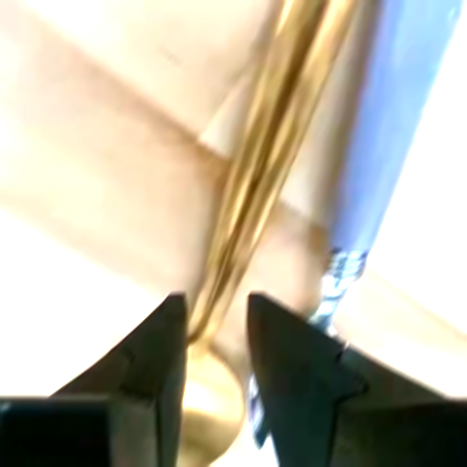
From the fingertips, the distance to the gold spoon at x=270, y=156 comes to 0.040 meters.
